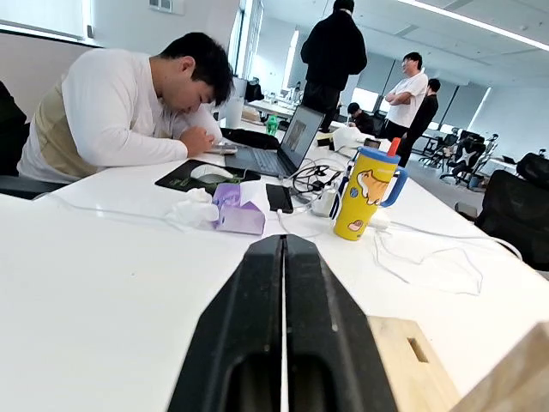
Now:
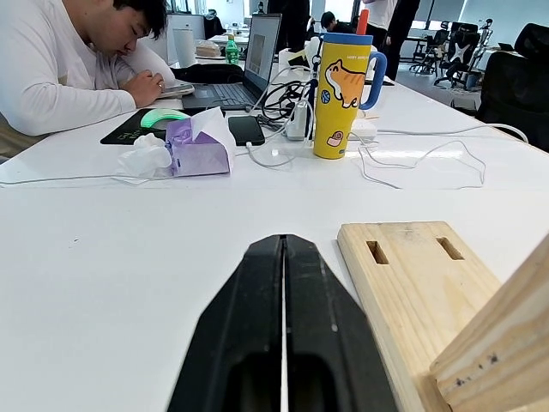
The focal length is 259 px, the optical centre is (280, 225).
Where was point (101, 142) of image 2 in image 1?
[155, 183]
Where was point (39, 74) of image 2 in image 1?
[117, 120]
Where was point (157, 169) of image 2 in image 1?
[203, 220]
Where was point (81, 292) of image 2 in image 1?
[135, 326]
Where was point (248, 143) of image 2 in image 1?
[279, 210]
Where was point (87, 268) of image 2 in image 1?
[141, 304]
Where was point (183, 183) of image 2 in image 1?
[223, 237]
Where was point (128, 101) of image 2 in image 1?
[182, 152]
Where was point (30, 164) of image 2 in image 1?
[94, 192]
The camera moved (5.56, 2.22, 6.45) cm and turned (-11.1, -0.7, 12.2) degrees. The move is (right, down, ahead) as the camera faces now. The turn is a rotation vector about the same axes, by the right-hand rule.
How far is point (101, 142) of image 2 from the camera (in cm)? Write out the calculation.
Same point in image 1: (155, 183)
Lens distortion: small
Corrected for the turn = (155, 183) rotated by (11.1, 0.7, -12.2) degrees = (142, 159)
Disparity in x = 142 − 101 = 41 px
Pixels from centre = 142 − 280 = -138 px
Depth = (focal length × move right − pixels from centre × move ahead) ÷ disparity = (259 × 5.56 − (-138) × 6.45) ÷ 41 = (1440.04 − (-890.1)) ÷ 41 = 2330.14 ÷ 41 = 56.8 cm
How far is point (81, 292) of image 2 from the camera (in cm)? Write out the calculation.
Same point in image 1: (135, 326)
Lens distortion: small
Corrected for the turn = (135, 326) rotated by (11.1, 0.7, -12.2) degrees = (166, 297)
Disparity in x = 166 − 81 = 85 px
Pixels from centre = 166 − 280 = -114 px
Depth = (focal length × move right − pixels from centre × move ahead) ÷ disparity = (259 × 5.56 − (-114) × 6.45) ÷ 85 = (1440.04 − (-735.3)) ÷ 85 = 2175.34 ÷ 85 = 25.6 cm
